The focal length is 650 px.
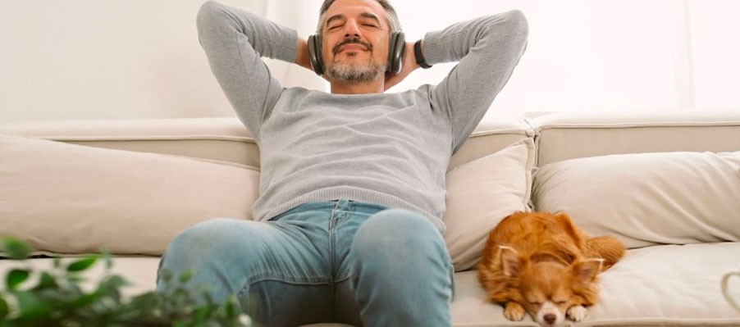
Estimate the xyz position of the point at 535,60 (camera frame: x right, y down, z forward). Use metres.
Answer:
(0.62, -0.38, 2.40)

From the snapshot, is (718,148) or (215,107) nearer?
(718,148)

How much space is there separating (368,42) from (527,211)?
2.25 feet

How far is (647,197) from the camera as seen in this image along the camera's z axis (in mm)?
1736

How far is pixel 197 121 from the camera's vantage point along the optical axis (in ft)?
6.54

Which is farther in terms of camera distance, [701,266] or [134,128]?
[134,128]

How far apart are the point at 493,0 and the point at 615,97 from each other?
0.58m

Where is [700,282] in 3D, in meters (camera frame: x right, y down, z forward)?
(0.71, 0.25, 1.38)

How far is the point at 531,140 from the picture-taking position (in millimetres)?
1874

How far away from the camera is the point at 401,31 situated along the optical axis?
80.1 inches

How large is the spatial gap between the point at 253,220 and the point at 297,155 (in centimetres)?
21

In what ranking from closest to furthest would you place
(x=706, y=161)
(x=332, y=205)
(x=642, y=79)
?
(x=332, y=205)
(x=706, y=161)
(x=642, y=79)

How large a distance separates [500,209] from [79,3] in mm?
1692

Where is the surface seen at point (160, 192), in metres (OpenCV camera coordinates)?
(-0.54, 0.07, 1.65)

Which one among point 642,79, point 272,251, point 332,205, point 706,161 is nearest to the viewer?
point 272,251

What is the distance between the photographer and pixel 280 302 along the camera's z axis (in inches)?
48.9

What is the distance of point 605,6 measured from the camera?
2.41 meters

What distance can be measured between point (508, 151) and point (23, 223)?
1.27 metres

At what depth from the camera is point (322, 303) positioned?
51.3 inches

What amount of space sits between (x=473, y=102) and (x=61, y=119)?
1.52 m

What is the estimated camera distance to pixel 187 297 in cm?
58

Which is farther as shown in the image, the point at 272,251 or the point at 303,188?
the point at 303,188

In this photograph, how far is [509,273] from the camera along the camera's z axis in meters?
1.41
